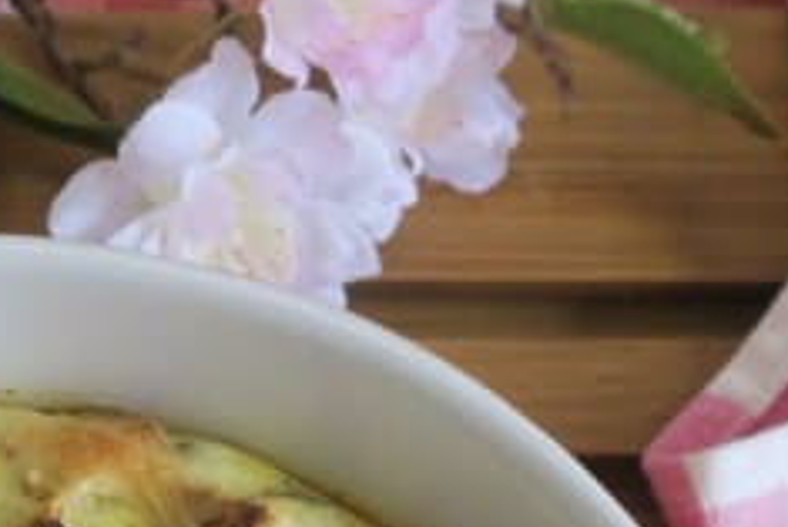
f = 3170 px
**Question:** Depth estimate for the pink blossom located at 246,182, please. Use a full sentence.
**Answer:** In camera coordinates, the pink blossom located at 246,182 has a depth of 41.6 cm.

